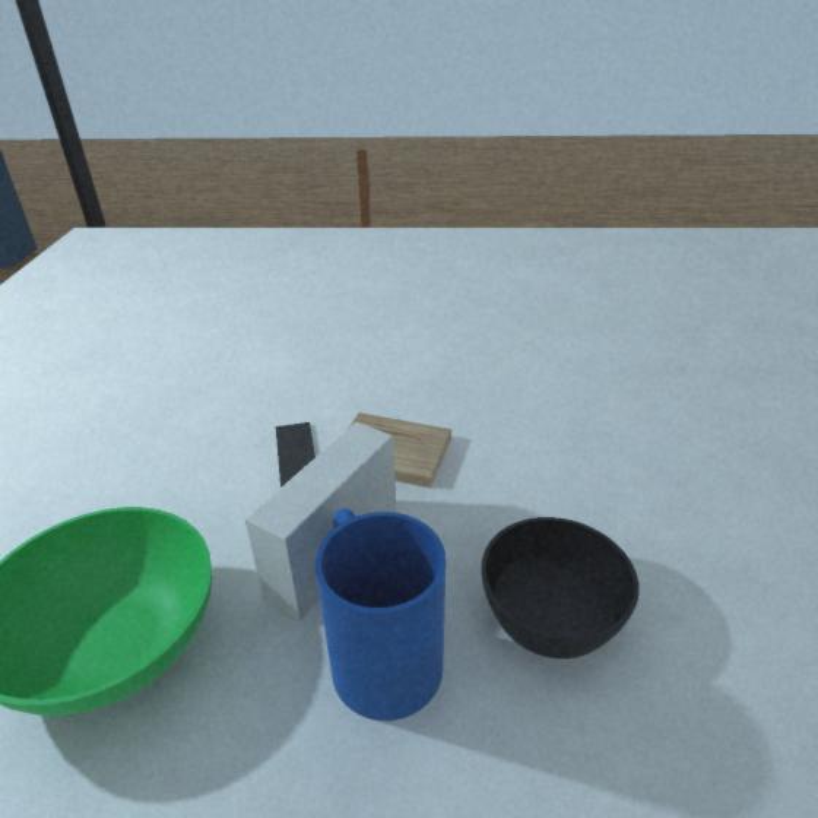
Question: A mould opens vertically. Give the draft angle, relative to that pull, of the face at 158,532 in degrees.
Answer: around 21°

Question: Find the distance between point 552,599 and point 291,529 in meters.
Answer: around 0.173m

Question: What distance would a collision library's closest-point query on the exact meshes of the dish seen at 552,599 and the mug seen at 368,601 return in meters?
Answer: around 0.033m

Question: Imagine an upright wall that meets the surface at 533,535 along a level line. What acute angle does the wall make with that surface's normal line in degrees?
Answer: around 75°

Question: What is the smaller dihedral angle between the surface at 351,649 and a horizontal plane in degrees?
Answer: around 90°

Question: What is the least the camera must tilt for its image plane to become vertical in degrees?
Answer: around 36°

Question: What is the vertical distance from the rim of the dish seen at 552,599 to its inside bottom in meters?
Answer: around 0.026m

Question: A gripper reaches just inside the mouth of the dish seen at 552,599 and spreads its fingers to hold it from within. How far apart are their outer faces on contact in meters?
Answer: around 0.089m

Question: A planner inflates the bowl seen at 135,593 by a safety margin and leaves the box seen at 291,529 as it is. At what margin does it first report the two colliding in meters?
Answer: around 0.025m

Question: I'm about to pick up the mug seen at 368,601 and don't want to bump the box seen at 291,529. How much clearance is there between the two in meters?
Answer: around 0.005m

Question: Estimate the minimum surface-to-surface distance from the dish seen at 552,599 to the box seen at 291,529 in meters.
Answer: around 0.084m

